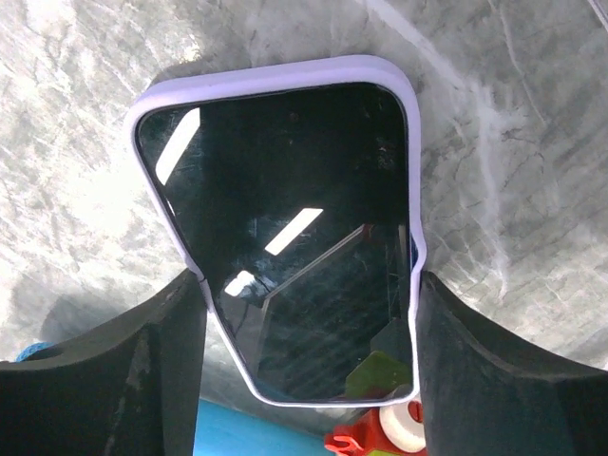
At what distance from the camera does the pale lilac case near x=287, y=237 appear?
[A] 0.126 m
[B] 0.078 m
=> A
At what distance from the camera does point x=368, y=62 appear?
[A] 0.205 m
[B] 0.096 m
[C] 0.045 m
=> B
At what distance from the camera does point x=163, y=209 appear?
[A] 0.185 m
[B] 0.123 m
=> B
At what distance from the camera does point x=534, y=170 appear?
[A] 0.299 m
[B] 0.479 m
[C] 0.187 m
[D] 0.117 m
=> D
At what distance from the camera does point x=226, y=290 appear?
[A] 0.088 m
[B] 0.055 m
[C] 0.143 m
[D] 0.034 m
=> C
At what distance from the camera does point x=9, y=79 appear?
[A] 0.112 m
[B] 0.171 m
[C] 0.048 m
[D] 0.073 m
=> A
